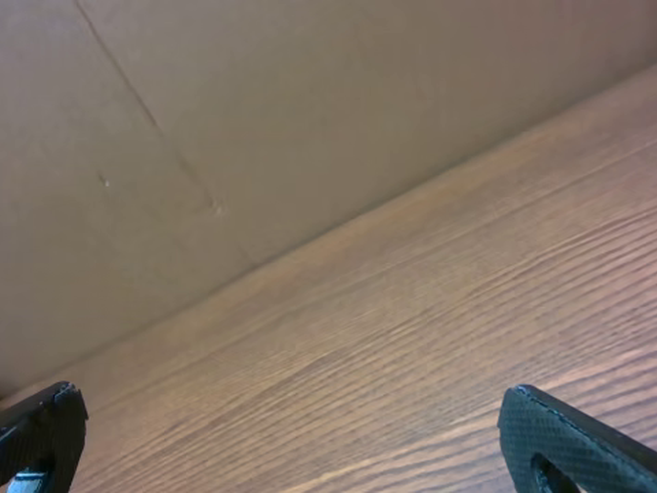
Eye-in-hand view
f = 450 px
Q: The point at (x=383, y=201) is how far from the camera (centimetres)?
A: Roughly 63.4 centimetres.
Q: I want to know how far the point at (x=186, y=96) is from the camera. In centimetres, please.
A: Estimated at 52.3 centimetres.
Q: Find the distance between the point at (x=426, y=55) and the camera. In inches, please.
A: Around 21.7 inches.
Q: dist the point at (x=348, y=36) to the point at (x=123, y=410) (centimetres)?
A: Looks like 51.3 centimetres.
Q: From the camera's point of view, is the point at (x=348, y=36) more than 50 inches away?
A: No.
